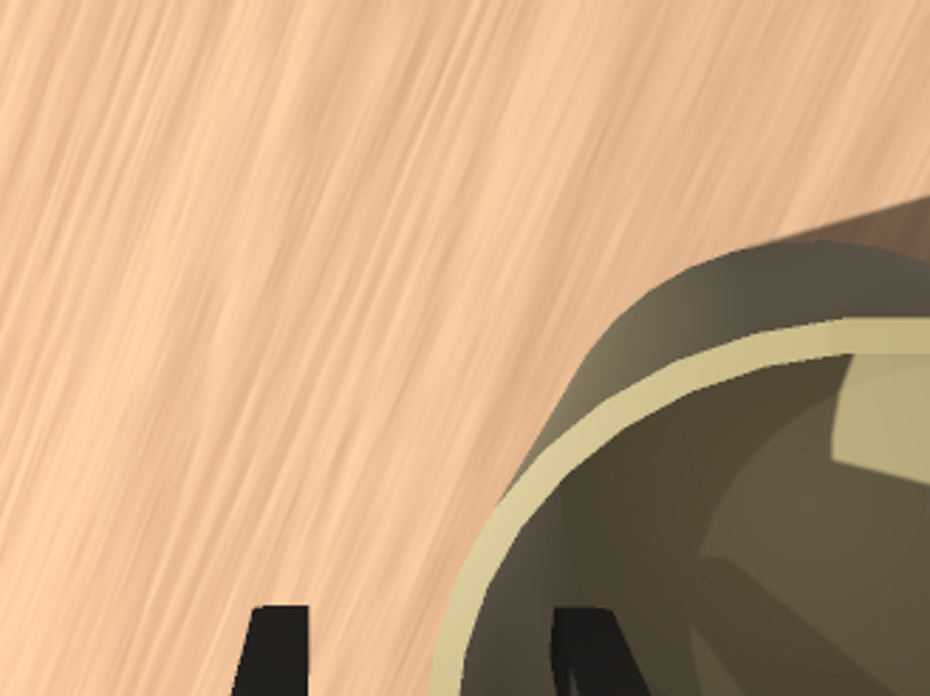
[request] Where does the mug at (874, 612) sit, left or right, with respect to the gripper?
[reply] right
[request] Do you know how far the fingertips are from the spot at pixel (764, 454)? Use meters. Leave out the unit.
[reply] 0.074
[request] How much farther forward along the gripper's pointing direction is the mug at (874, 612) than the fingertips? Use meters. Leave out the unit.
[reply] 0.035
